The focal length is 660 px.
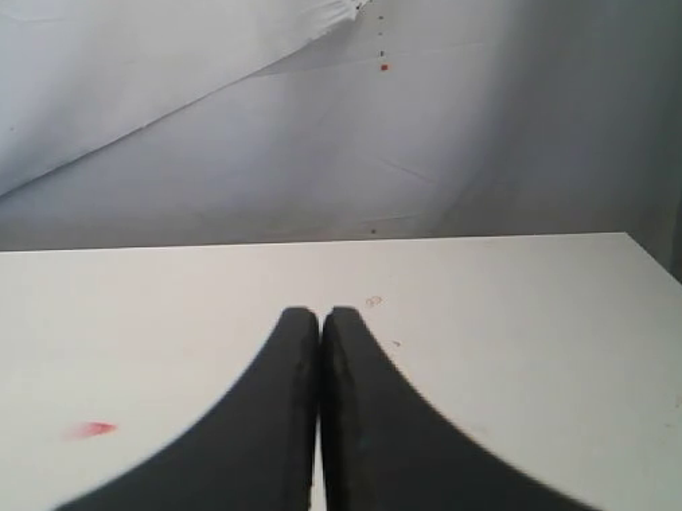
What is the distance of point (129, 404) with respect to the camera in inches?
18.71

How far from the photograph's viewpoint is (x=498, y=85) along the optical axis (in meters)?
0.887

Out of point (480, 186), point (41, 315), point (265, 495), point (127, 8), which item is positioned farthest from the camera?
point (480, 186)

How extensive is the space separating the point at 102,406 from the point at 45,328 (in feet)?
0.431

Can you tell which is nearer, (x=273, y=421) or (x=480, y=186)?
(x=273, y=421)

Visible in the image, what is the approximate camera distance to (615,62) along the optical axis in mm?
881

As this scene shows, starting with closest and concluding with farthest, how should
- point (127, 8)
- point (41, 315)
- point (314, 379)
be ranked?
point (314, 379) → point (41, 315) → point (127, 8)

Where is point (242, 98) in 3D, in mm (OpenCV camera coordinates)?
(-133, -212, 878)

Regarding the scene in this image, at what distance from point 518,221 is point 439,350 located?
0.498 metres

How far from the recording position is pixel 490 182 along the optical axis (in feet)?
3.102

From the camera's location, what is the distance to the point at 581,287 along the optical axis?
0.611 metres

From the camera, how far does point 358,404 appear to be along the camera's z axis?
84 mm

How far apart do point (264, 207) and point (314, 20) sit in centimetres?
27.2

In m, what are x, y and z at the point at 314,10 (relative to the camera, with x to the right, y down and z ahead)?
(-0.034, -0.311, 0.821)

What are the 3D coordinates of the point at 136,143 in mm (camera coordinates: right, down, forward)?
(-283, -155, 899)

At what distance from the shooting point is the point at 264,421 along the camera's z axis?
0.079 metres

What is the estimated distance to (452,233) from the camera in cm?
97.8

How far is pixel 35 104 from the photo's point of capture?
863mm

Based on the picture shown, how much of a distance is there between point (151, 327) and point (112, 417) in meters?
0.113

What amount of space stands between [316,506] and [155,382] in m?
0.169

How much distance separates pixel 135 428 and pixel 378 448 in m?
0.418

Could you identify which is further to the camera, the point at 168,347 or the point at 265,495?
the point at 168,347

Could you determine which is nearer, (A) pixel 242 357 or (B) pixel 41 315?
(A) pixel 242 357
